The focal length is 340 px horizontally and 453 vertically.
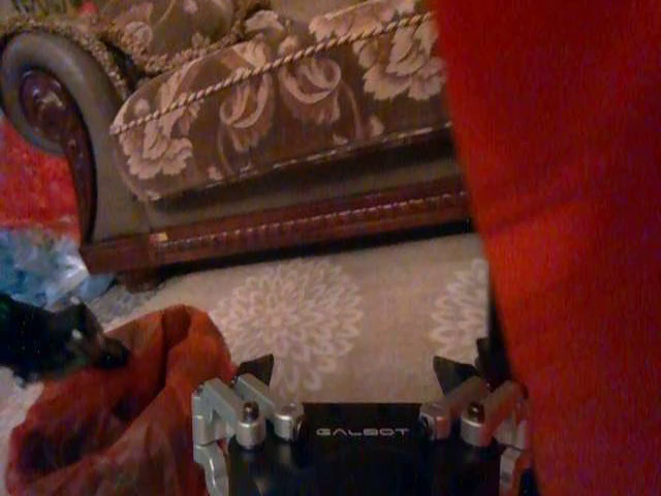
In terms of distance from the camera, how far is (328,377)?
2.332 ft

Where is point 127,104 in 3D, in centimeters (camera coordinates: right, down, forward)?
(-51.2, -27.9, 82.6)

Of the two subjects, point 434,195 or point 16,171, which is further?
point 16,171

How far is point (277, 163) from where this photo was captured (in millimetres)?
775

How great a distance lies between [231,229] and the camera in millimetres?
960

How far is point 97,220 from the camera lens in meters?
1.01

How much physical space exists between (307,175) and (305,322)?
0.932 feet

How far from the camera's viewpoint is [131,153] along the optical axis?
0.82 meters

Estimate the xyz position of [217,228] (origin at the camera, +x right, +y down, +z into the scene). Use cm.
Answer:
(-33.6, -5.6, 96.6)

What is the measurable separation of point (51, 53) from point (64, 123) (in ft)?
0.42

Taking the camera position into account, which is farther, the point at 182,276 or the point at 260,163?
the point at 182,276

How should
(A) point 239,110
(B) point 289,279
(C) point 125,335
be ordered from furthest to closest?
(B) point 289,279 → (A) point 239,110 → (C) point 125,335

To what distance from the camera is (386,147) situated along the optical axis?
2.415 feet

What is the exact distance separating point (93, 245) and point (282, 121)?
73.8cm

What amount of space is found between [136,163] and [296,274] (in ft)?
1.53

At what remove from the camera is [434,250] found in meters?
0.92

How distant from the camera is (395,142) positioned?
2.368ft

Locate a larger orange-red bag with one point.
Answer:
(558, 206)
